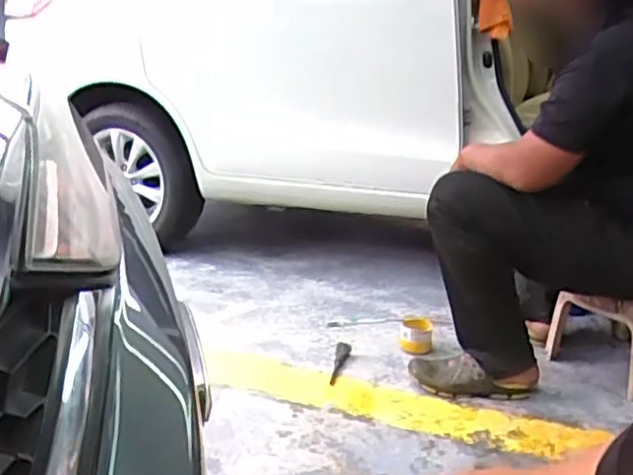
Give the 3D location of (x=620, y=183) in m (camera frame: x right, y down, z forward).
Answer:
(0.627, -0.111, 1.370)

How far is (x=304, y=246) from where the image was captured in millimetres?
2430

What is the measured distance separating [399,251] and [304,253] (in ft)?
1.13

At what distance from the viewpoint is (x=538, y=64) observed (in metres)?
2.35

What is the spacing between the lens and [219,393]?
1.49 m

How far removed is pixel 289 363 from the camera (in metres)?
1.67

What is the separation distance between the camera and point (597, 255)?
1.47m

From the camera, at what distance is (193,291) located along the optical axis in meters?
2.12

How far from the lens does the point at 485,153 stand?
4.901ft

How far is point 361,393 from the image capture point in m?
1.53

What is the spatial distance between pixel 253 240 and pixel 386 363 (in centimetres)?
94.5

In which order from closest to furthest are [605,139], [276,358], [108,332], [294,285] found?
[108,332], [605,139], [276,358], [294,285]

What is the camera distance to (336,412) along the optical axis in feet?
4.70

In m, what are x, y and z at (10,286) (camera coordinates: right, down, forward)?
(-0.153, 0.024, 0.326)

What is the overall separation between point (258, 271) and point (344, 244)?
33.4 cm

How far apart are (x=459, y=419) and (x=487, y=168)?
1.815 ft

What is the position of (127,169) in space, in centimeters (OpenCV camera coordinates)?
(-70.1, -25.0, 242.2)

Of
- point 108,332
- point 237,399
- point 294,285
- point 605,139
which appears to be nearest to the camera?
point 108,332

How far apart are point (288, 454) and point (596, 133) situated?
2.865 feet

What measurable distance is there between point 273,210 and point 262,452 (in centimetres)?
133.0

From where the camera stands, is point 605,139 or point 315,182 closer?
point 605,139

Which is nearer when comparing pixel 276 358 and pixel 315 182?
pixel 276 358

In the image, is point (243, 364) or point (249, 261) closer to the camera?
point (243, 364)
